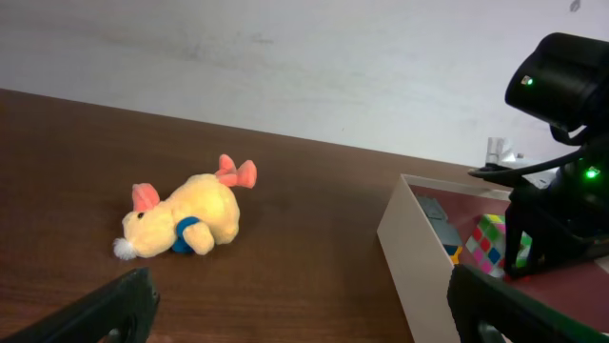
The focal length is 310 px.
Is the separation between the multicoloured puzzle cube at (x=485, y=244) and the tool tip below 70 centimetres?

yes

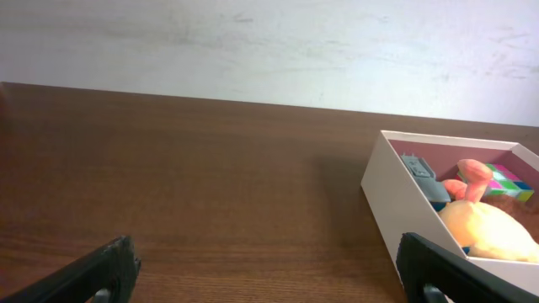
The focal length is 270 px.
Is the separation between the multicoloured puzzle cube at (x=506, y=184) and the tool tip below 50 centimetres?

yes

